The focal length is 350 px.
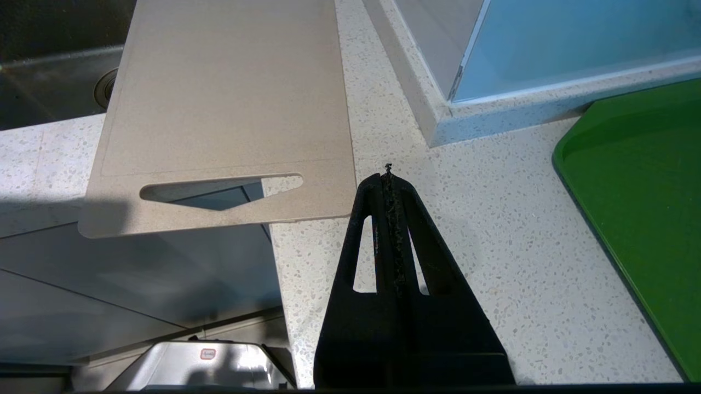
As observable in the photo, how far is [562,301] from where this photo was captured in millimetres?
297

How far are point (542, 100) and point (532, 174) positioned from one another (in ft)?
0.246

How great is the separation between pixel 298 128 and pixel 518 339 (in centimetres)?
27.8

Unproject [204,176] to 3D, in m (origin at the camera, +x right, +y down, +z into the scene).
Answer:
(-0.138, -0.020, 0.333)

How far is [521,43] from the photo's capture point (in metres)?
0.288

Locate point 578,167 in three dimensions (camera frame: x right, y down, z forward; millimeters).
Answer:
(243, -32, 373)

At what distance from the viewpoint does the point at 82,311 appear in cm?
59.7

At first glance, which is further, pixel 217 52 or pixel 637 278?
pixel 217 52

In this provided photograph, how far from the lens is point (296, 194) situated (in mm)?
328

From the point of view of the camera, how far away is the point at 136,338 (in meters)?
0.857

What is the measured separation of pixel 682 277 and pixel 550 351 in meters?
0.152

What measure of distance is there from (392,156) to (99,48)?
2.196 ft

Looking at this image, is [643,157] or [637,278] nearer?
[637,278]

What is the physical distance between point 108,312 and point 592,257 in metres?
0.747

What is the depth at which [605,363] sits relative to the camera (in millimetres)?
275

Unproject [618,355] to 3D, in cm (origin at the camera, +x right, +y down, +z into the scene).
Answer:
(21.3, 12.6, 27.8)

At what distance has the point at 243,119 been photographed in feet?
1.211

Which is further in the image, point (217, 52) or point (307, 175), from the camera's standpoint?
point (217, 52)

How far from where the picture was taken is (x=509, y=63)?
0.307 m

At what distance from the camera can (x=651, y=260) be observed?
12.61 inches

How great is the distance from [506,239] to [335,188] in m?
0.164
